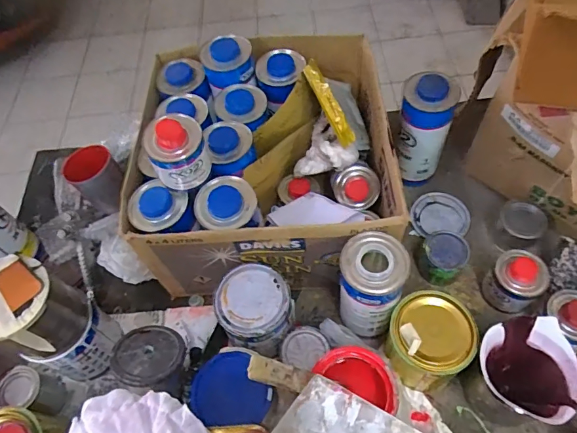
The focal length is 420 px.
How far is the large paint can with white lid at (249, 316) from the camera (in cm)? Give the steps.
Edge pixels: (259, 263), (260, 354)
Real size ≈ 12.9 cm
Size in the image = √((260 - 259)² + (354 - 263)²) = 91 px
Distance = focal length · real size / size in the image = 420 · 12.9 / 91 = 59.5 cm
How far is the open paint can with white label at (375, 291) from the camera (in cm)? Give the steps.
Edge pixels: (374, 231), (374, 337)
Real size ≈ 14.5 cm
Size in the image = 337 - 231 = 106 px
Distance = focal length · real size / size in the image = 420 · 14.5 / 106 = 57.5 cm
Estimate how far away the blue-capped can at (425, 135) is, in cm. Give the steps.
Edge pixels: (436, 71), (411, 185)
Real size ≈ 19.6 cm
Size in the image = √((436 - 411)² + (185 - 71)²) = 117 px
Distance = focal length · real size / size in the image = 420 · 19.6 / 117 = 70.4 cm
